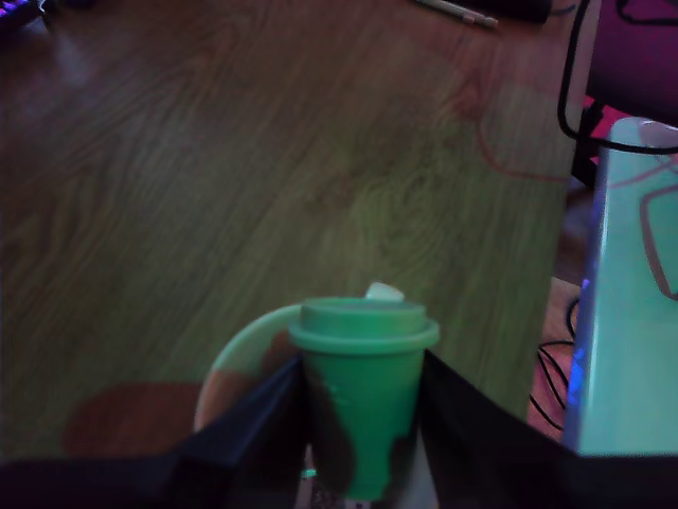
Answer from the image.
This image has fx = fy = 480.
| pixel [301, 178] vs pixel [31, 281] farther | Pixel [301, 178] |
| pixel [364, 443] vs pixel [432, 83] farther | Pixel [432, 83] |
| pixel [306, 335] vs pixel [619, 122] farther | Pixel [619, 122] |
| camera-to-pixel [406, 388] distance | 10.5 centimetres |
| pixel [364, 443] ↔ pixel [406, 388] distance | 1.5 centimetres |
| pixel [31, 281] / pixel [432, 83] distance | 30.6 centimetres |
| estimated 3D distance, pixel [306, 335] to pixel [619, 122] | 38.1 centimetres |
